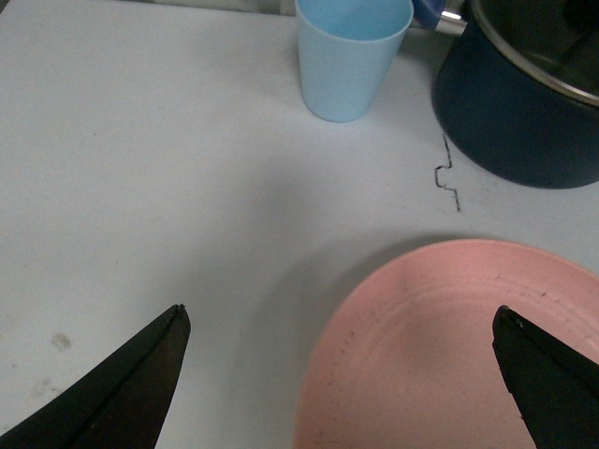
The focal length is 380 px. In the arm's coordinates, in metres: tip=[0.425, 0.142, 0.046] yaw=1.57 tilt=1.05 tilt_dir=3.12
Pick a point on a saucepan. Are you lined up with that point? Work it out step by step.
Saucepan: pixel (517, 86)
Where the gripper would land if lowered straight down: (303, 374)
Error right in the image ~ 0.127 m
Error up in the image ~ 0.160 m
Image right, in the arm's axes = (cos(yaw), sin(yaw)) = (cos(1.57), sin(1.57)) = (0.001, 1.000)
Image up, in the arm's axes = (-sin(yaw), cos(yaw)) = (-1.000, 0.001)
Move = error right * image right + error up * image up = 0.127 * (0.001, 1.000) + 0.160 * (-1.000, 0.001) = (-0.160, 0.127) m
Goal = tip + move = (0.425, 0.142) + (-0.160, 0.127) = (0.265, 0.269) m
Distance to move = sqrt((-0.160)**2 + 0.127**2) = 0.204 m
Lined up (within 0.02 m)? 0.204 >= 0.02, so no
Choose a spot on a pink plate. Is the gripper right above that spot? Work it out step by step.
Pink plate: pixel (404, 376)
Where the gripper would land if lowered straight down: (303, 374)
Error right in the image ~ 0.061 m
Error up in the image ~ 0.003 m
Image right, in the arm's axes = (cos(yaw), sin(yaw)) = (cos(1.57), sin(1.57)) = (0.001, 1.000)
Image up, in the arm's axes = (-sin(yaw), cos(yaw)) = (-1.000, 0.001)
Move = error right * image right + error up * image up = 0.061 * (0.001, 1.000) + 0.003 * (-1.000, 0.001) = (-0.003, 0.061) m
Goal = tip + move = (0.425, 0.142) + (-0.003, 0.061) = (0.422, 0.203) m
Distance to move = sqrt((-0.003)**2 + 0.061**2) = 0.061 m
Lined up (within 0.02 m)? 0.061 >= 0.02, so no
